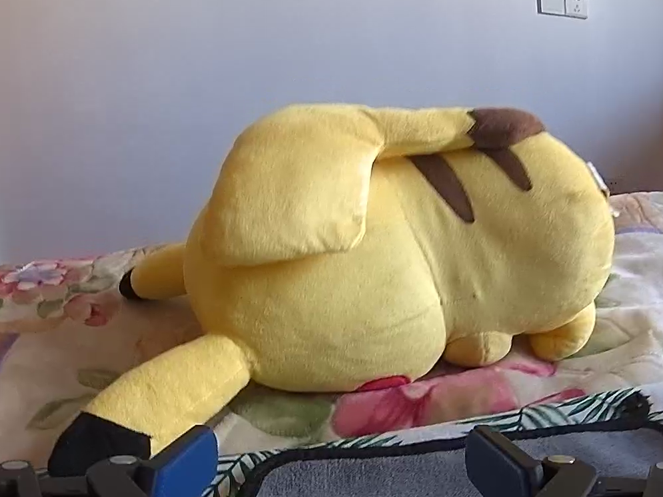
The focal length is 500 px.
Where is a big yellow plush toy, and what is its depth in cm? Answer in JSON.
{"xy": [357, 246], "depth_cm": 36.5}
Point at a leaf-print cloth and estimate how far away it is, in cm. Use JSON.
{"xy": [16, 349], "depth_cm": 45.2}
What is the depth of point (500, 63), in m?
1.257
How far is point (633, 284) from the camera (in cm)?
53.7
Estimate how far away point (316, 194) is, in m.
0.334
